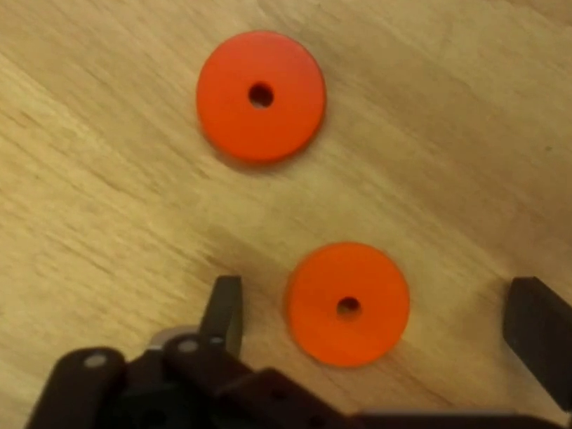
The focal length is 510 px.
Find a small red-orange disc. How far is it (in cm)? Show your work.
Pixel: (261, 83)
Opposite edges: (261, 31), (261, 163)
Size in the image = 163 - 31 = 132 px
Real size: about 3.6 cm
Depth = focal length * real size / size in the image = 510 * 3.6 / 132 = 13.9 cm
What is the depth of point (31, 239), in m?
0.15
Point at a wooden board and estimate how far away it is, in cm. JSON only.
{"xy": [42, 214], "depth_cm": 15.4}
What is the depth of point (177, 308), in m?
0.16
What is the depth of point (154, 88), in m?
0.15
